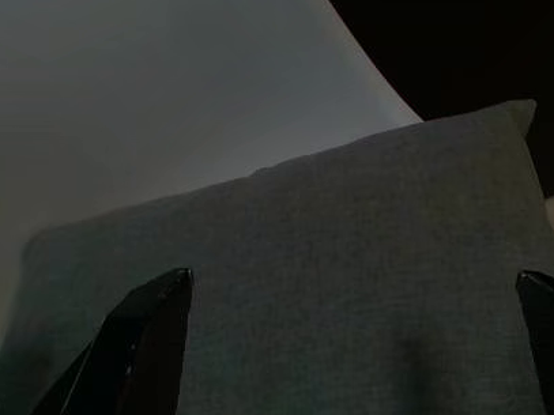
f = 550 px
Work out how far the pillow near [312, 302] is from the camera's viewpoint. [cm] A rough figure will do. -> 28
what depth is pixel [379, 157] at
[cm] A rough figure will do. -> 32
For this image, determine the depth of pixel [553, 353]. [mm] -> 93
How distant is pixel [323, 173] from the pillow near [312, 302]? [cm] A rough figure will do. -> 8
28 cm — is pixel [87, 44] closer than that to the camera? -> No
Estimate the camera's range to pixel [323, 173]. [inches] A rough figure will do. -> 13
